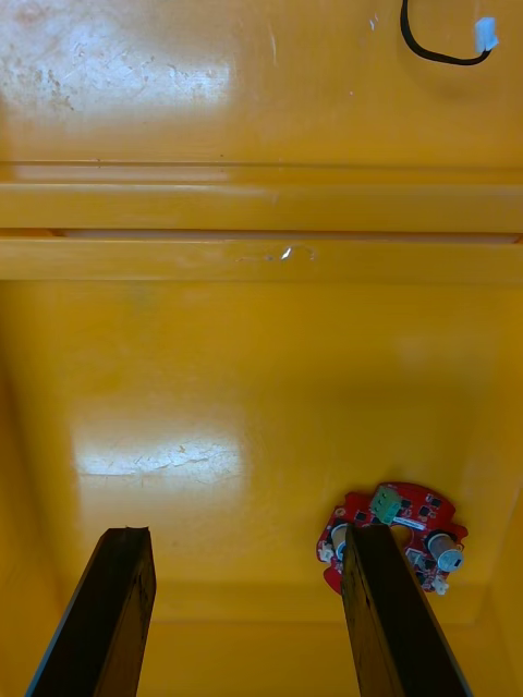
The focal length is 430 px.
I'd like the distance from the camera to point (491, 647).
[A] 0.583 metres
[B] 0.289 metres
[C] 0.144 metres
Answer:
B
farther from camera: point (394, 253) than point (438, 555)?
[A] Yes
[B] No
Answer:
B
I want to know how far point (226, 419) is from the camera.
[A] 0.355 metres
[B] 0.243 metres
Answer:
B
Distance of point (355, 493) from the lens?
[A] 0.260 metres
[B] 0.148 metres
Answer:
A
